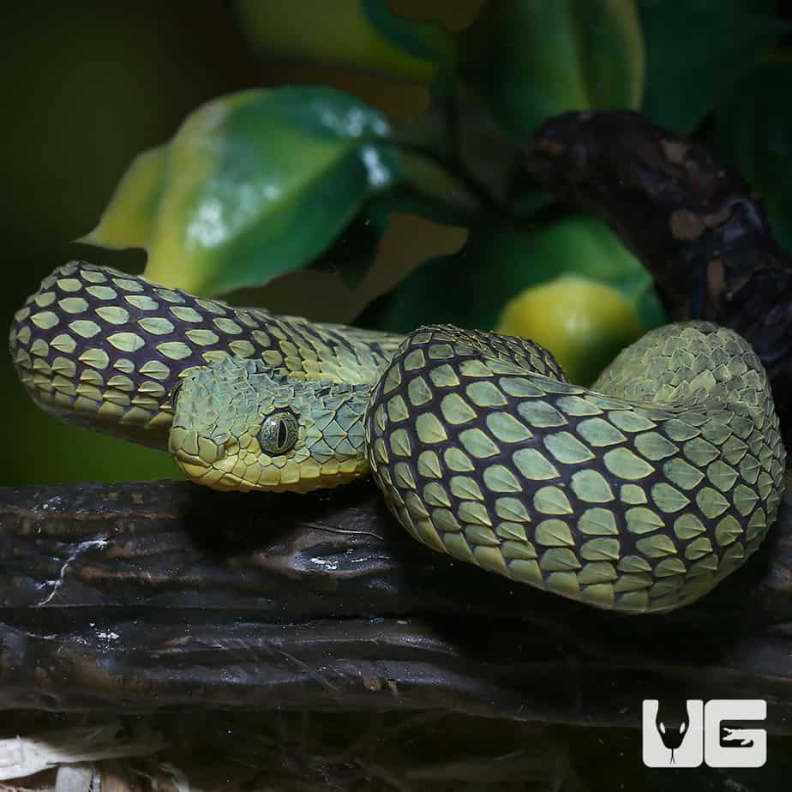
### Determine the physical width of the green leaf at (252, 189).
2.5cm

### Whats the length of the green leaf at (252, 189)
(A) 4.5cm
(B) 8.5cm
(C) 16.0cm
A

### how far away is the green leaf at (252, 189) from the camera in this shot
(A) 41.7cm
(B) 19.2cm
B

